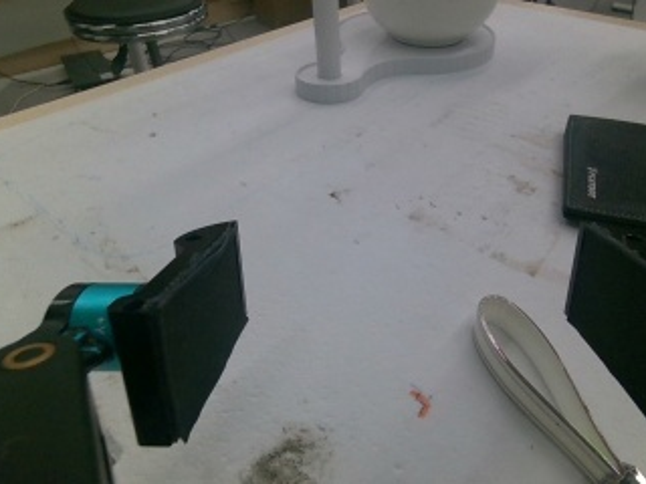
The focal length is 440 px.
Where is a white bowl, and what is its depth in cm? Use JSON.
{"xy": [424, 23], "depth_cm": 38.6}
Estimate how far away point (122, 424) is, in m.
0.16
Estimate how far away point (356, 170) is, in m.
0.28
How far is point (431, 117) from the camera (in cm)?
34.2
